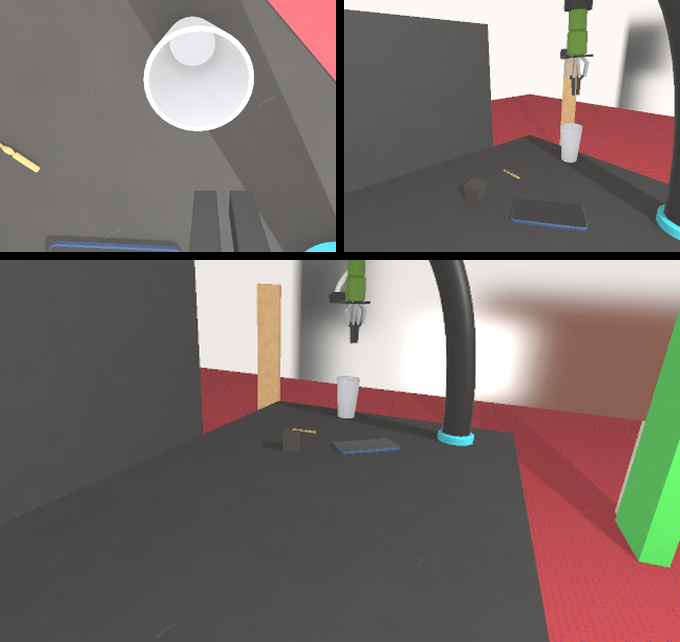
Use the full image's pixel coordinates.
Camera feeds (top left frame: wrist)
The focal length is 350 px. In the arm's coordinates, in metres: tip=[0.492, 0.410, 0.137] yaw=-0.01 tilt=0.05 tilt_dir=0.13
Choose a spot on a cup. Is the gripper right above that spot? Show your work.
Cup: at (198, 76)
Where the gripper would land: (196, 58)
Error right in the picture ~ 0.001 m
Error up in the picture ~ -0.009 m
Picture right, in the arm's axes = (cos(yaw), sin(yaw)) = (cos(-0.01), sin(-0.01)) = (1.000, -0.010)
Picture up, in the arm's axes = (-sin(yaw), cos(yaw)) = (0.010, 1.000)
Move = error right * picture right + error up * picture up = 0.001 * (1.000, -0.010) + (-0.009) * (0.010, 1.000) = (0.001, -0.009) m
Target = tip + move = (0.492, 0.410) + (0.001, -0.009) = (0.493, 0.401) m
Distance to move = sqrt(0.001**2 + (-0.009)**2) = 0.009 m
Lined up (within 0.02 m)? 0.009 < 0.02, so yes
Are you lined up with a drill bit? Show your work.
Drill bit: at (20, 158)
Where the gripper would land: (196, 58)
Error right in the picture ~ -0.173 m
Error up in the picture ~ -0.102 m
Picture right, in the arm's axes = (cos(yaw), sin(yaw)) = (cos(-0.01), sin(-0.01)) = (1.000, -0.010)
Picture up, in the arm's axes = (-sin(yaw), cos(yaw)) = (0.010, 1.000)
Move = error right * picture right + error up * picture up = -0.173 * (1.000, -0.010) + (-0.102) * (0.010, 1.000) = (-0.174, -0.100) m
Target = tip + move = (0.492, 0.410) + (-0.174, -0.100) = (0.318, 0.310) m
Distance to move = sqrt((-0.174)**2 + (-0.100)**2) = 0.201 m
Lined up (within 0.02 m)? 0.201 >= 0.02, so no
